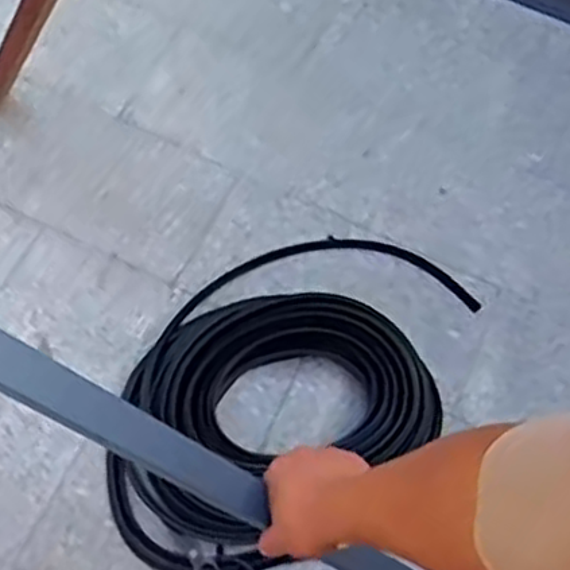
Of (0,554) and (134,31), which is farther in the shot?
(134,31)

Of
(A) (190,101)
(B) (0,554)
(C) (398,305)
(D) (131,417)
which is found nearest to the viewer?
(D) (131,417)

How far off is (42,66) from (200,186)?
478 millimetres

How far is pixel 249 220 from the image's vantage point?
1.814 m

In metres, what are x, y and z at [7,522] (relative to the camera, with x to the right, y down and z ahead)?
(-0.493, 0.421, 1.532)

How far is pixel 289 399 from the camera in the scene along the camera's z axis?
1.642 metres

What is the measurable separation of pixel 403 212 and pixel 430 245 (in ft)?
0.315

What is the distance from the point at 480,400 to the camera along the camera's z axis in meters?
1.693

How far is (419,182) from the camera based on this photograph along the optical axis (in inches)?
76.01

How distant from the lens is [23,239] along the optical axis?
178.9cm

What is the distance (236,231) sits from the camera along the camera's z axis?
1810mm

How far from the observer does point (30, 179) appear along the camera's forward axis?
5.826 ft

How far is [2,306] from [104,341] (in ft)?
0.668

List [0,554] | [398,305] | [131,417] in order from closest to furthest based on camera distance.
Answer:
[131,417] → [0,554] → [398,305]

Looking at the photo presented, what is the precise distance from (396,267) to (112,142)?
2.144ft

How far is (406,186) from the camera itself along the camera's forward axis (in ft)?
6.313

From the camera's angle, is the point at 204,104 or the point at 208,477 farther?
the point at 204,104

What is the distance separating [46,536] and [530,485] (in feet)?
4.245

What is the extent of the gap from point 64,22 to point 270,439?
106.7 centimetres

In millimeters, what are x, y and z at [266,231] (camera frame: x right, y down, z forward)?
(-40, -113, 1823)

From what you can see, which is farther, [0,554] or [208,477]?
[0,554]

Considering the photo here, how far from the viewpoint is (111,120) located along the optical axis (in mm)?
1920

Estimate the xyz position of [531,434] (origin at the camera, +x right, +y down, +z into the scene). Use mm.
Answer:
(123, 75, 437)
